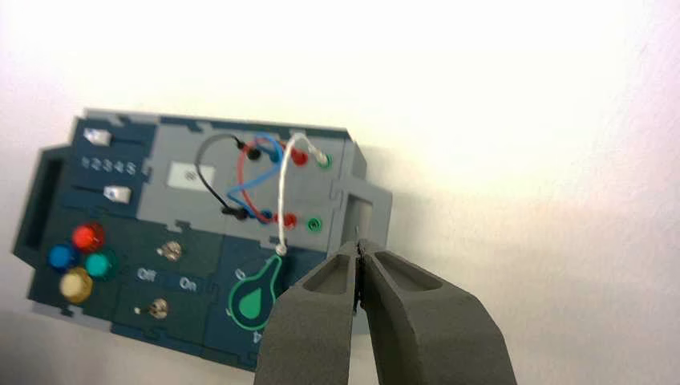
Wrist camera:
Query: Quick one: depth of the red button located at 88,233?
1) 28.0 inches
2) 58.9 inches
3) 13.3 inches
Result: 3
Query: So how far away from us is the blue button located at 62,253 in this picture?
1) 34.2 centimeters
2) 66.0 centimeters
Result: 1
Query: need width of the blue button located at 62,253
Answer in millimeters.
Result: 27 millimeters
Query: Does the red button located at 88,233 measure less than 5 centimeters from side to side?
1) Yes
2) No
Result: 1
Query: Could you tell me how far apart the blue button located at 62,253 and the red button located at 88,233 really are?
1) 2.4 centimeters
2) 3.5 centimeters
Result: 2
